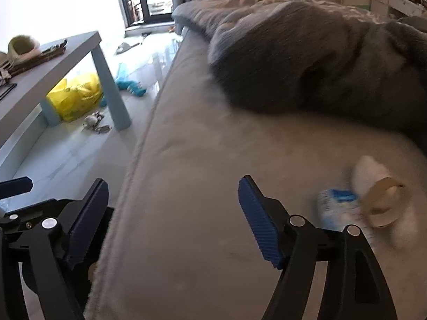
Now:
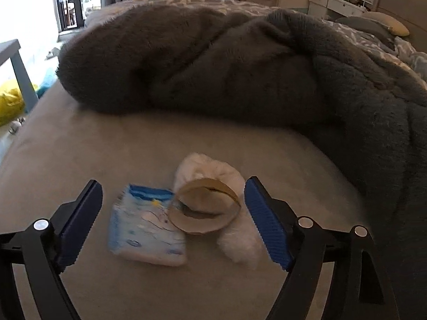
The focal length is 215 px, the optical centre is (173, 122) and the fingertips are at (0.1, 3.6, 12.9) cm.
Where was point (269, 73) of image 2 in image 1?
[398, 82]
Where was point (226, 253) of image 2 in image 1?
[395, 241]
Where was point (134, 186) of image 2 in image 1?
[331, 190]
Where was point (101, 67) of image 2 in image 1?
[281, 65]
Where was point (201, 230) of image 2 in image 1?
[383, 224]
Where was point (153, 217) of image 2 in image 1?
[349, 217]
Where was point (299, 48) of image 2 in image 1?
[412, 60]
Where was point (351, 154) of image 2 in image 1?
out of view
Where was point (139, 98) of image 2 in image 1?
[298, 99]
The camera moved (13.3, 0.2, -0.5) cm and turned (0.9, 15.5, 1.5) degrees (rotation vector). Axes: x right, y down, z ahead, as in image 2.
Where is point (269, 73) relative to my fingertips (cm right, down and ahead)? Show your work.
In image 1: (398, 82)
Lens distortion: too large to triangulate
Depth by eye ~ 24.2 cm
Right of the camera ~ 11.9 cm
Down from the camera ~ -6.1 cm
From the fingertips = (right, down, depth) - fingertips = (11.9, -6.1, 24.2) - (0.1, 3.6, 12.9) = (11.8, -9.7, 11.3) cm
Between the fingers? no
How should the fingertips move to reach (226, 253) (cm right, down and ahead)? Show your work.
In image 1: (395, 241)
Lens distortion: too large to triangulate
Depth by eye ~ 13.9 cm
Right of the camera ~ 4.1 cm
Down from the camera ~ 10.0 cm
From the fingertips = (right, down, depth) - fingertips = (4.1, 10.0, 13.9) - (0.1, 3.6, 12.9) = (4.0, 6.4, 1.0) cm
Between the fingers? no
